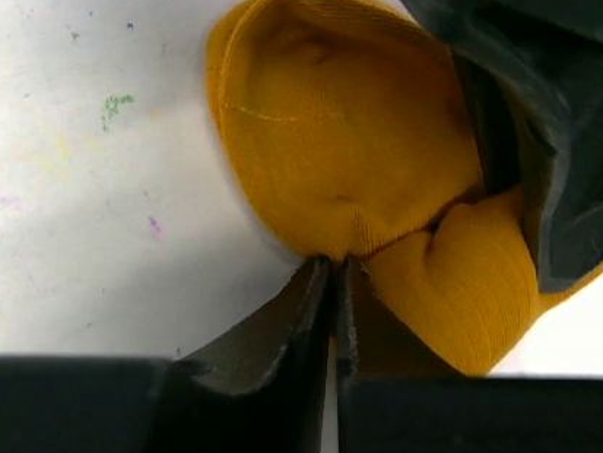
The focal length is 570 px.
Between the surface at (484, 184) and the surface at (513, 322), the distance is 4.3 centimeters.
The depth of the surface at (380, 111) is 15.3 centimeters.
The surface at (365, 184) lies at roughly 14.9 centimeters from the camera.
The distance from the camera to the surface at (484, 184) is 16.0 centimeters.
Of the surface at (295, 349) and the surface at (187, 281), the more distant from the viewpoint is the surface at (187, 281).
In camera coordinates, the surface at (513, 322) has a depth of 13.5 centimeters.
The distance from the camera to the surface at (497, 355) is 13.4 centimeters.
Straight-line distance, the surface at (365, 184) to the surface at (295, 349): 7.2 centimeters.
